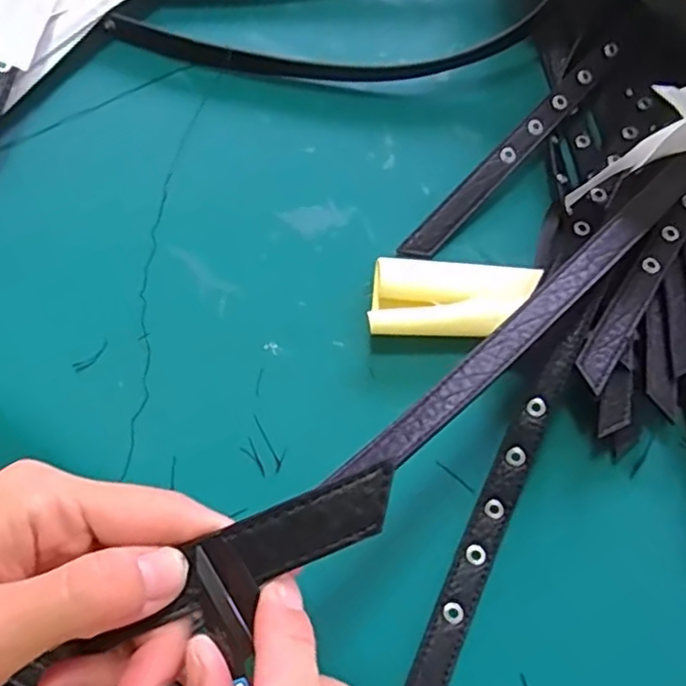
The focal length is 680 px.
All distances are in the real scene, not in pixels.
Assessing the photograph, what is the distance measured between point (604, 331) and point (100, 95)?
1.201 ft

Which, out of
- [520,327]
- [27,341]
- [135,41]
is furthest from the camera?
[135,41]

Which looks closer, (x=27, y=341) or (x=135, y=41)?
(x=27, y=341)

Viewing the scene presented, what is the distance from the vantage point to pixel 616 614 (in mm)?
358

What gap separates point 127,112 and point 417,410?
303mm

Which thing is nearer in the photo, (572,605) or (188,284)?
(572,605)

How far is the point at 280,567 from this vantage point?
0.195 metres

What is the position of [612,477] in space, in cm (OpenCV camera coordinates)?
(15.2, 7.6, 38.6)

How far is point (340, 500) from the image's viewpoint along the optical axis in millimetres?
196

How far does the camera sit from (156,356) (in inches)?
15.81

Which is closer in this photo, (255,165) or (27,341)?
(27,341)

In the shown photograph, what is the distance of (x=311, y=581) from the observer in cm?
35.7

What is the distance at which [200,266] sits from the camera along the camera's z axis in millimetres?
426

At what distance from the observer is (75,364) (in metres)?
0.396

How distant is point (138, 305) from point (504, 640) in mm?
279

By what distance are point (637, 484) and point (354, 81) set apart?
1.059 feet

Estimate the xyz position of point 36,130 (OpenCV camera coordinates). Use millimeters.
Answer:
(-206, -143, 460)

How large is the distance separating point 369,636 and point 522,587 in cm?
8.5

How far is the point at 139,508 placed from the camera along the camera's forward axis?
194 millimetres

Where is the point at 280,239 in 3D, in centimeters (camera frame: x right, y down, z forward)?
(-4.0, -6.6, 43.7)

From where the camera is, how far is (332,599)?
0.355 m

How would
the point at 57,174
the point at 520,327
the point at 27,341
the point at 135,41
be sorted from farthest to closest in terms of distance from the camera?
the point at 135,41 > the point at 57,174 > the point at 27,341 > the point at 520,327

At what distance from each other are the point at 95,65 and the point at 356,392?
0.302 meters
